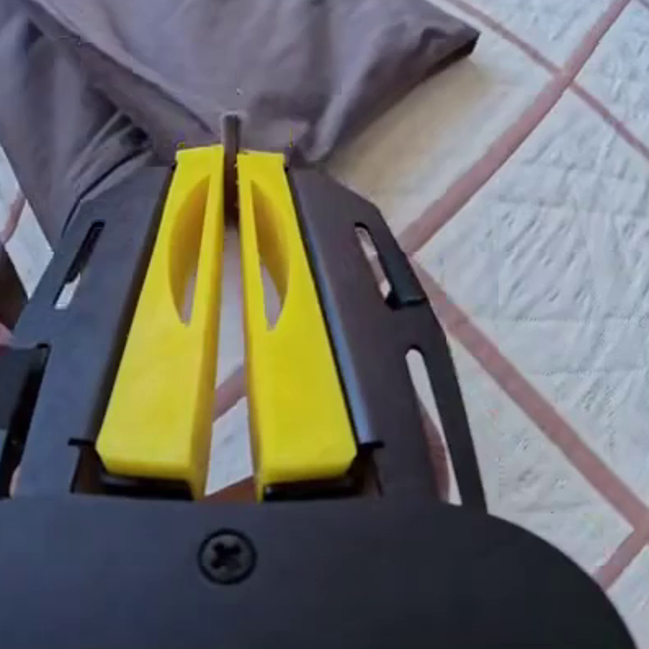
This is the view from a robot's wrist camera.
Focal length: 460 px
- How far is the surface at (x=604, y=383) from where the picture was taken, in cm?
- 19.6 centimeters
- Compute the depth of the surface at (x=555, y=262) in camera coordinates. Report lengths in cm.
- 21.1 centimeters
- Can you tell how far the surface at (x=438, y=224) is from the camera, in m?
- 0.212 meters
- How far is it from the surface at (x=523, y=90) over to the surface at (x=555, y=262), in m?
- 0.113 meters
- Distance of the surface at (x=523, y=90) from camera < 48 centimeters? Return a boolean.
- true
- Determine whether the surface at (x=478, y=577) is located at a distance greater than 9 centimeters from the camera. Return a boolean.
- false
